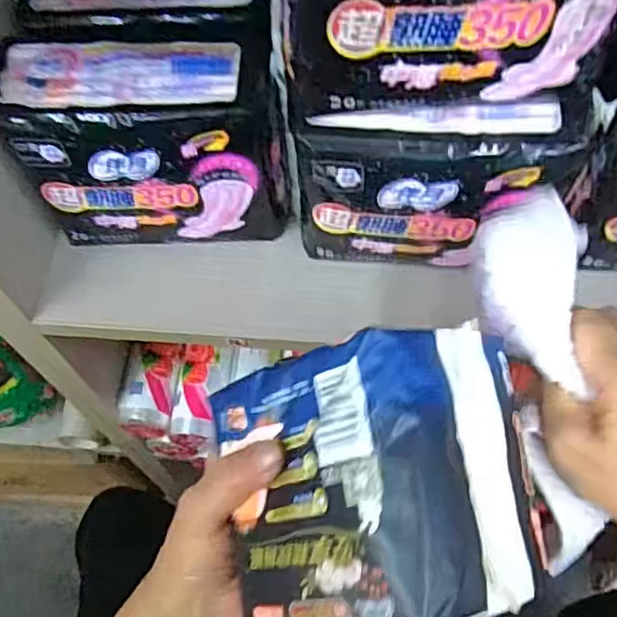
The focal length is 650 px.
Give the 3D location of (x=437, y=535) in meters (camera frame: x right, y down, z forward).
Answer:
(0.047, 0.083, 0.226)

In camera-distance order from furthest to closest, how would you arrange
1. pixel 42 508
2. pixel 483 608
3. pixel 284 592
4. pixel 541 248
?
pixel 42 508, pixel 541 248, pixel 284 592, pixel 483 608

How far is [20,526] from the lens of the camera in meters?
1.046

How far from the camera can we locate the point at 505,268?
0.301m

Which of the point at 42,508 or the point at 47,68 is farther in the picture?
the point at 42,508

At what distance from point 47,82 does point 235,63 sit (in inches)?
4.34

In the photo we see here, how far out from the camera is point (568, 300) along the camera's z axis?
287mm

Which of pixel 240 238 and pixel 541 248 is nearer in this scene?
pixel 541 248

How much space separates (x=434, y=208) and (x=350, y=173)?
0.185 ft

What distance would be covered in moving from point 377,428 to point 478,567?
2.49 inches

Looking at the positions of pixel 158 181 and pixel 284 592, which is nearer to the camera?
pixel 284 592

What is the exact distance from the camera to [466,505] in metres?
0.231

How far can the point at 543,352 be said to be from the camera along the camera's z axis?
0.289 metres

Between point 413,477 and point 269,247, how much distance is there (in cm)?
28.5

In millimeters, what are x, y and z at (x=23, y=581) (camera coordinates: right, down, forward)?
(-475, 459, 1040)

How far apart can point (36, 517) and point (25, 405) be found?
0.438m

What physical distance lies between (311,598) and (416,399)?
0.089m

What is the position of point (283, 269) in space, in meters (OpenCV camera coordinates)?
(-0.019, -0.026, 0.489)

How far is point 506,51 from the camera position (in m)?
0.330

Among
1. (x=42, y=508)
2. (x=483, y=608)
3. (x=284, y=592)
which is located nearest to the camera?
(x=483, y=608)

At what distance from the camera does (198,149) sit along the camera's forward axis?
40.3 cm

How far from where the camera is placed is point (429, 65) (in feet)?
1.102

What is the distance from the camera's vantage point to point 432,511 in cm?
22.9
